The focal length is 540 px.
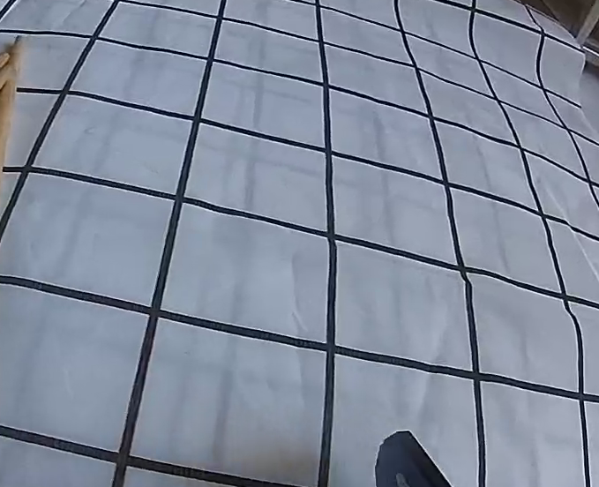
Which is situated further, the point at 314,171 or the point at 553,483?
the point at 314,171

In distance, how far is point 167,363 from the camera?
0.126 meters

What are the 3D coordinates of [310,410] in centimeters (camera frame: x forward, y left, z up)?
(13.0, -0.4, -4.1)

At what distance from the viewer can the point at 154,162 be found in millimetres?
164

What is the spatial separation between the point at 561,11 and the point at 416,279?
32.0cm

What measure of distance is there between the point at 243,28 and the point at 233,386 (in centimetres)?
16.7

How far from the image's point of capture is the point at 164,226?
15.0 centimetres

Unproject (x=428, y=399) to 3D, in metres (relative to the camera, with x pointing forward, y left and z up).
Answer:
(0.143, -0.037, -0.041)

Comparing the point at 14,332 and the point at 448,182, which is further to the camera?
the point at 448,182

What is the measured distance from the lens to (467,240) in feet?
0.612

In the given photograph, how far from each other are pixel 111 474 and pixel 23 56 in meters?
0.159

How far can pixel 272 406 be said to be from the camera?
0.419 feet

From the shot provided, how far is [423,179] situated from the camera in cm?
19.9

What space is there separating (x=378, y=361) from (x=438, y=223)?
2.48 inches

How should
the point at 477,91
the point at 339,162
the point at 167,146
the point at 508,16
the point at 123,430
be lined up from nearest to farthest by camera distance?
the point at 123,430 < the point at 167,146 < the point at 339,162 < the point at 477,91 < the point at 508,16

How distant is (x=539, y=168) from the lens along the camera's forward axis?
0.233 m

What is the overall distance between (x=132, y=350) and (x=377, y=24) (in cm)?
22.2

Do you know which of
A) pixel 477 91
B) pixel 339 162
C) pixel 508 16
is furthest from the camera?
pixel 508 16

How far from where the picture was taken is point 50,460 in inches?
4.00

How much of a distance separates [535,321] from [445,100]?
0.113m

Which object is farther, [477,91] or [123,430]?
[477,91]

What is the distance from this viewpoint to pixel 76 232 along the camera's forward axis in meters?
0.140

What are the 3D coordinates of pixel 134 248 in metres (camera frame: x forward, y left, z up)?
(0.142, 0.045, -0.001)
